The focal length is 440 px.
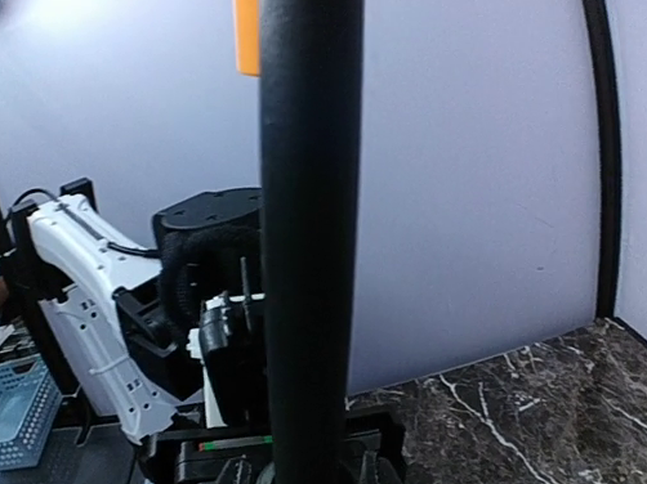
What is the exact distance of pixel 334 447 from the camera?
0.063 metres

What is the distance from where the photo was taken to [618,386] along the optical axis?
539 mm

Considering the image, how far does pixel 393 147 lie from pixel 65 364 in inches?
26.04

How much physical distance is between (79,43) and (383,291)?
59.2 centimetres

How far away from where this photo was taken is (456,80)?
0.593m

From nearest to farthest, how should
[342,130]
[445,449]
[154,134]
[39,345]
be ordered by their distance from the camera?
[342,130], [445,449], [154,134], [39,345]

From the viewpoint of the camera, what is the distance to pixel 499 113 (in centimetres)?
61.4

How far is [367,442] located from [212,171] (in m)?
0.508

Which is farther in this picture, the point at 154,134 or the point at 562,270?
the point at 562,270

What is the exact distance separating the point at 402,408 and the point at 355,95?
0.656 m

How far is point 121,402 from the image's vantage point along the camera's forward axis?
435 millimetres

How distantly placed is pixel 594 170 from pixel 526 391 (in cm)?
39.1

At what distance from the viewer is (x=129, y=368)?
1.439 feet

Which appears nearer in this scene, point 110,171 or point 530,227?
point 110,171

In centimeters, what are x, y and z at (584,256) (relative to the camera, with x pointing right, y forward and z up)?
(47.7, 71.2, -2.4)

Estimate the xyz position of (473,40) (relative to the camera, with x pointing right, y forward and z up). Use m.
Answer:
(0.220, 0.575, 0.294)

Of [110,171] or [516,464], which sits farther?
[110,171]

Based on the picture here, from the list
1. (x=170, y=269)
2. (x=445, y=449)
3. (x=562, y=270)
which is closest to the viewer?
(x=170, y=269)

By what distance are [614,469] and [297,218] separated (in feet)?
1.939

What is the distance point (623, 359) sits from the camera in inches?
23.10

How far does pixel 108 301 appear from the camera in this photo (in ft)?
0.923

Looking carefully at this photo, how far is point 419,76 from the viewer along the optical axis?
1.924ft

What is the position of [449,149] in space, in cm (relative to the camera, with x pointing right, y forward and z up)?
(18.6, 62.6, 13.6)
